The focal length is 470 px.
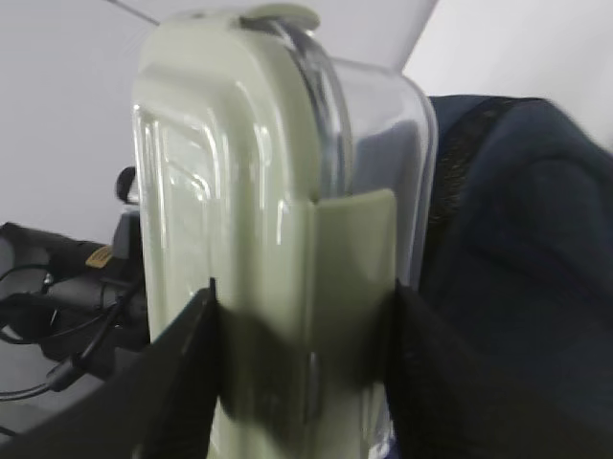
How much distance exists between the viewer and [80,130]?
0.84m

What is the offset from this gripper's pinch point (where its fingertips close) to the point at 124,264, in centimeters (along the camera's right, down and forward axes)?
(-13.2, 1.2, 22.0)

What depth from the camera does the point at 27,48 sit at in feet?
2.51

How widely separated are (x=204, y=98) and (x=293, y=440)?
0.08m

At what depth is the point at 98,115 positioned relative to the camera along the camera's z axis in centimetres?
82.3

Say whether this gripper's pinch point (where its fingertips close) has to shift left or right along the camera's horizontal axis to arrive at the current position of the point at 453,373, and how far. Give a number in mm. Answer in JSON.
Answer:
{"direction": "right", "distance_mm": 25}

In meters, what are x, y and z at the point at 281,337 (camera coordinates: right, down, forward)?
(-0.006, 0.025, 0.094)

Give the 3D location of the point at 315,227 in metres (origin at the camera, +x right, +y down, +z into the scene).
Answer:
(0.001, 0.003, 0.086)

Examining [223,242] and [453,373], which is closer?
[453,373]

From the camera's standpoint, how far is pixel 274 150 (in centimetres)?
8.8

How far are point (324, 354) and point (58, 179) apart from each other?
929 mm

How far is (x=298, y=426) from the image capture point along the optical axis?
0.10 m

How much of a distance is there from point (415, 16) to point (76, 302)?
2.014ft

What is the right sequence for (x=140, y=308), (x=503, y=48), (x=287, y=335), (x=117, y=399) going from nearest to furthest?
(x=117, y=399)
(x=287, y=335)
(x=140, y=308)
(x=503, y=48)

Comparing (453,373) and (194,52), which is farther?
(194,52)

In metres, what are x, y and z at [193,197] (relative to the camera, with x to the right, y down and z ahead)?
(-0.029, -0.004, 0.118)

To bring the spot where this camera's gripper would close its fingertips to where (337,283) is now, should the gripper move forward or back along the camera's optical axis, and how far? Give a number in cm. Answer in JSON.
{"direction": "back", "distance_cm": 2.9}

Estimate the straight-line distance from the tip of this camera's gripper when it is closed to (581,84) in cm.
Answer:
39.4

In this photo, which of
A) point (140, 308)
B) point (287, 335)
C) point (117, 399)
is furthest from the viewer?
point (140, 308)

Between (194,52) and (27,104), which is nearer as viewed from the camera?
(194,52)

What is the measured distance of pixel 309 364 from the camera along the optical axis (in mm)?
95

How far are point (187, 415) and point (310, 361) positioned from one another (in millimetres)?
27

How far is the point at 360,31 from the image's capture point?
72.8 cm

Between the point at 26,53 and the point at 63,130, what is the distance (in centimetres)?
13.6

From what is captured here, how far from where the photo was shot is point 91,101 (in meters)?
0.81

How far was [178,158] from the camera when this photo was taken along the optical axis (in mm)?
121

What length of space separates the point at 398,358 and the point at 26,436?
66 millimetres
